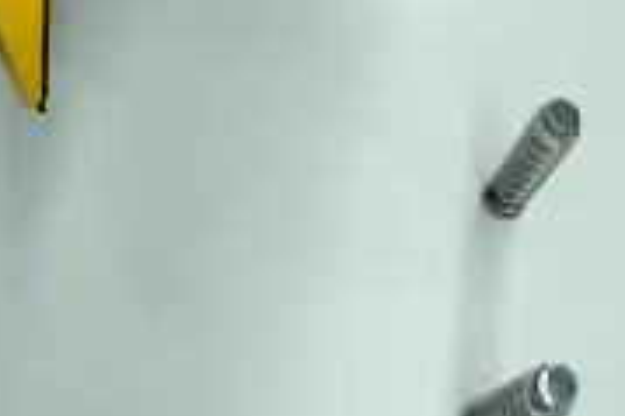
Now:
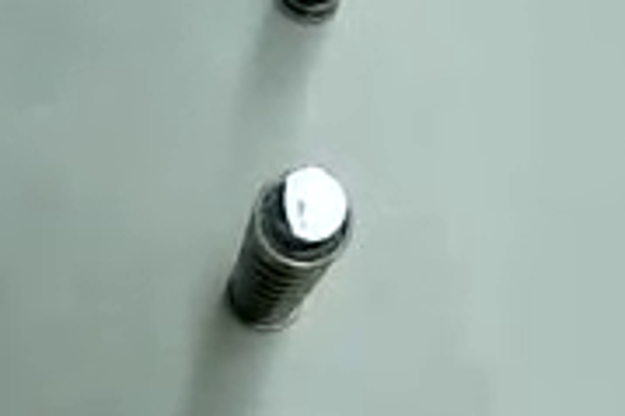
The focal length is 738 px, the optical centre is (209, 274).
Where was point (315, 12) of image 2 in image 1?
[511, 211]
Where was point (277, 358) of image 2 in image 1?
out of view
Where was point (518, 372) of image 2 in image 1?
out of view
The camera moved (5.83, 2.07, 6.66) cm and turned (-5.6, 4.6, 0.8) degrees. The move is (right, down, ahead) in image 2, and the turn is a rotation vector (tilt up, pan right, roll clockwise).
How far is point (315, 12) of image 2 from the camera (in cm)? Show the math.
Same point in image 1: (511, 211)
Lens distortion: too large to triangulate
Depth ≈ 18.3 cm
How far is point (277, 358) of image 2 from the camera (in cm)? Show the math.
Same point in image 1: out of view, so can't triangulate
Depth ≈ 16.2 cm
